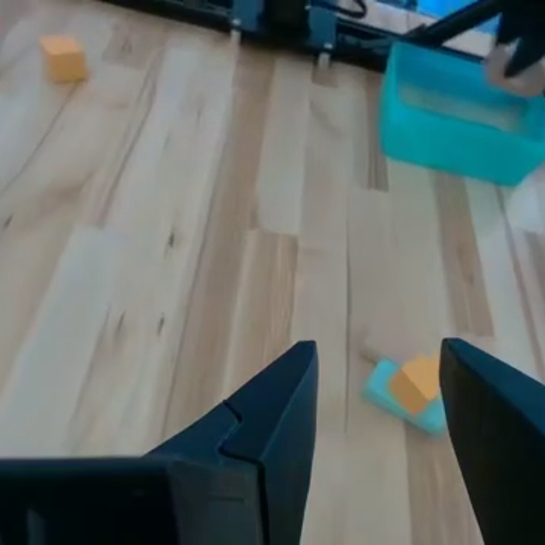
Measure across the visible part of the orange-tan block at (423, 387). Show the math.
True size: about 3.0 cm
Opposite edges: (402, 366), (435, 399)
Apparent size = sqrt((435 - 402)^2 + (399 - 366)^2) = 47 px
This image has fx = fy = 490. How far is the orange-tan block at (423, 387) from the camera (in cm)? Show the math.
Depth = focal length * true size / apparent size = 490 * 3.0 / 47 = 31.3 cm
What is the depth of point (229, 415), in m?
0.070
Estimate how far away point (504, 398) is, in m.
0.075
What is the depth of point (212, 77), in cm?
53.0
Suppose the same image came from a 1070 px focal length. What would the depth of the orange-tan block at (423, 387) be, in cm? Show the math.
Depth = focal length * true size / apparent size = 1070 * 3.0 / 47 = 68.3 cm
